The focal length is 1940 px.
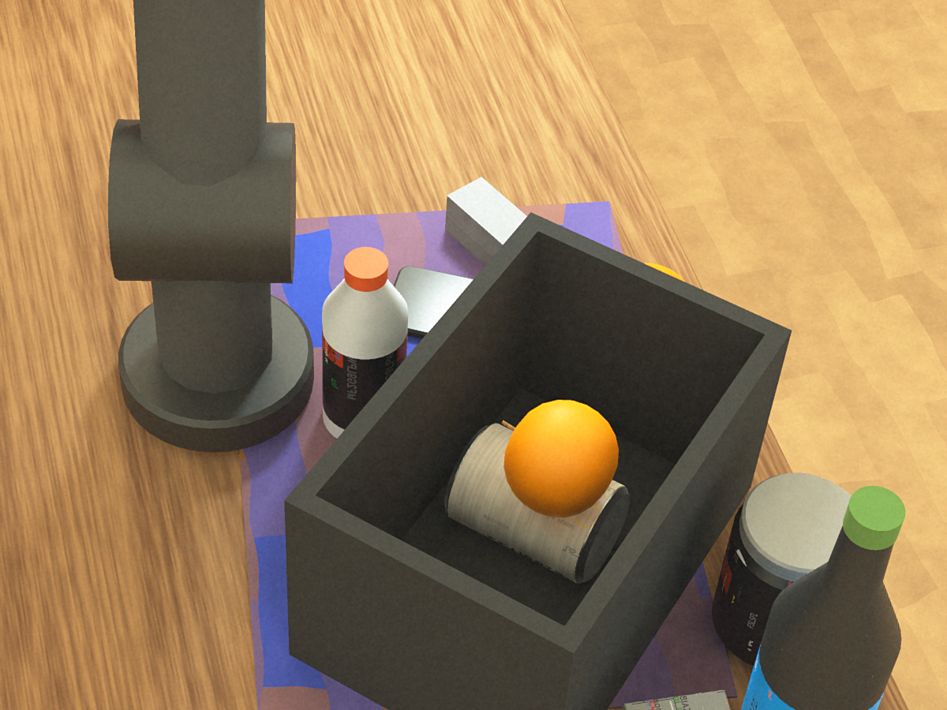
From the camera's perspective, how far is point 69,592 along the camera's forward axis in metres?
1.323

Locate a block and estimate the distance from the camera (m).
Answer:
(481, 218), 1.528 m

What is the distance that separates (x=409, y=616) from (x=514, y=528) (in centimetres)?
15.5

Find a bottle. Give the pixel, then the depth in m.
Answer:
(835, 621), 1.071 m

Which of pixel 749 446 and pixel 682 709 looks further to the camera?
pixel 749 446

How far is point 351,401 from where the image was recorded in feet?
4.533

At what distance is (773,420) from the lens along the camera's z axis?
2.498 metres

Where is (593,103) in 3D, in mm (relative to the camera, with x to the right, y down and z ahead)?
(104, -219, 1688)

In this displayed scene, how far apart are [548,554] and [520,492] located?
0.240 feet

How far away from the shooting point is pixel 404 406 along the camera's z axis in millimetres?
1247

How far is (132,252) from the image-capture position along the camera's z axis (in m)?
1.272

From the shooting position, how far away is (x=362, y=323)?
1.329m

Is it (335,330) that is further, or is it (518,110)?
(518,110)

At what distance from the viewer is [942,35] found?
3044mm

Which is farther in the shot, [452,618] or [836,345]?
[836,345]

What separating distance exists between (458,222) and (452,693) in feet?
1.516

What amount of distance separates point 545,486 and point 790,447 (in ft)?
4.205

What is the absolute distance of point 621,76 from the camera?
115.59 inches

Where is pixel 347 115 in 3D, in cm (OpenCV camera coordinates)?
(-10.8, -20.5, 166.1)
